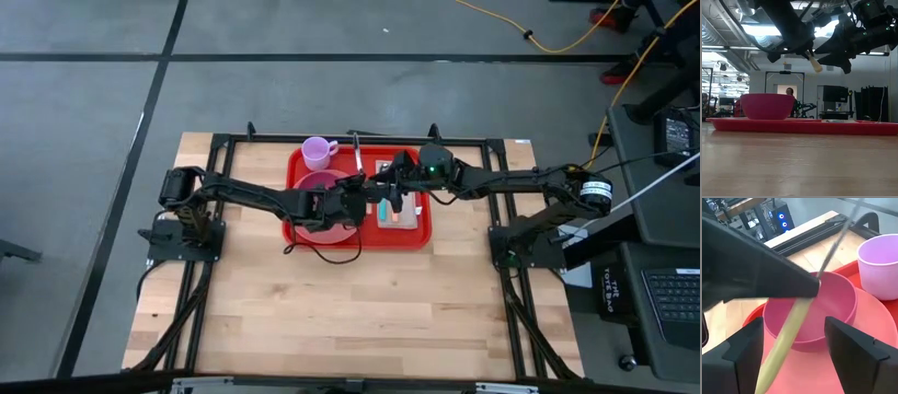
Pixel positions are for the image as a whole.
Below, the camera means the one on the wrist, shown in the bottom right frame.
Must the jaws be moved left so they line up with the pink bowl @ (836, 299)? Write 1 for yes and 0 for no. 0
Tell me how much farther the gripper must advance to line up with the pink bowl @ (836, 299). No need to be exact. Don't use digits. Seven inches.
